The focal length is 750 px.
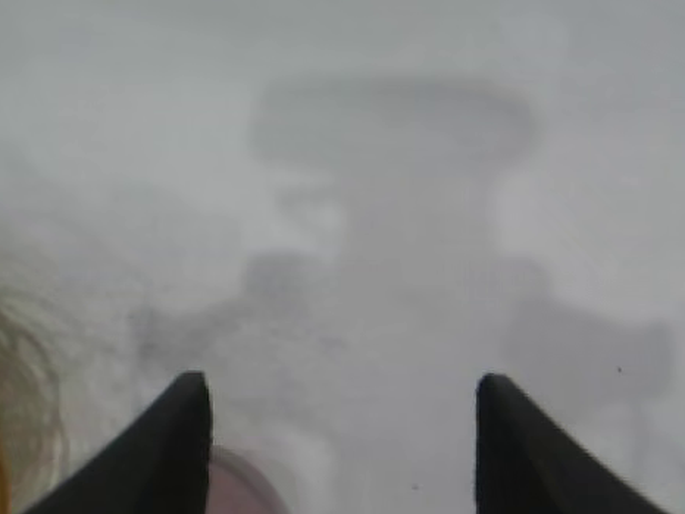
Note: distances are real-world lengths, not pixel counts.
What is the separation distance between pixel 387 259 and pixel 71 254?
0.323ft

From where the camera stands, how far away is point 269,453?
0.770 ft

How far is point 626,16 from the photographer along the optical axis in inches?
8.68

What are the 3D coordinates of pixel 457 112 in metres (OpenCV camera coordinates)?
(0.035, -0.044, 0.226)

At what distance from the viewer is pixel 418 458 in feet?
0.76

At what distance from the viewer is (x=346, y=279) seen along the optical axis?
0.755 ft

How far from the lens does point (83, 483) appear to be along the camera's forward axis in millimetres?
87

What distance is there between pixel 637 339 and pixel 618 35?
0.09 metres

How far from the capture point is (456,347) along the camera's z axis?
22.8cm

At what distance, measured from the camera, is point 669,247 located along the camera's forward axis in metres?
0.22

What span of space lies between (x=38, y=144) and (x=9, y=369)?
2.80 inches

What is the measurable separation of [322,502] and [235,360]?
51mm

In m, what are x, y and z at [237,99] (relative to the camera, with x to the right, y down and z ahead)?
(-0.032, -0.049, 0.231)

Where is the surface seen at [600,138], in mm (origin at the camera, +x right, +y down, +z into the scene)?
(76, -35, 223)

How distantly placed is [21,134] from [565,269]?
172 mm

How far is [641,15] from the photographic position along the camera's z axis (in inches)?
8.67

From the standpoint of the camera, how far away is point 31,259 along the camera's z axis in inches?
9.35
